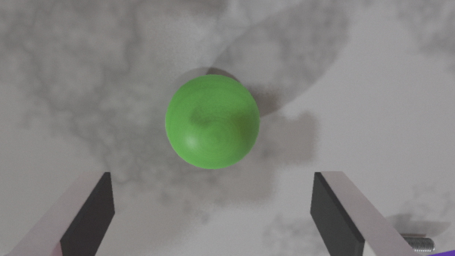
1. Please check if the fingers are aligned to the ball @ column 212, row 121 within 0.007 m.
no
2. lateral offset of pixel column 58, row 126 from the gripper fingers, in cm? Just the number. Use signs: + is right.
-8.0
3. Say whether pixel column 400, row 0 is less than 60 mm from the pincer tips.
no
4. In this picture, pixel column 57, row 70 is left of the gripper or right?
left
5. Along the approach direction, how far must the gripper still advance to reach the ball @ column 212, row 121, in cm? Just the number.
2.4
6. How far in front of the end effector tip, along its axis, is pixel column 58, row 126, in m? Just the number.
0.063
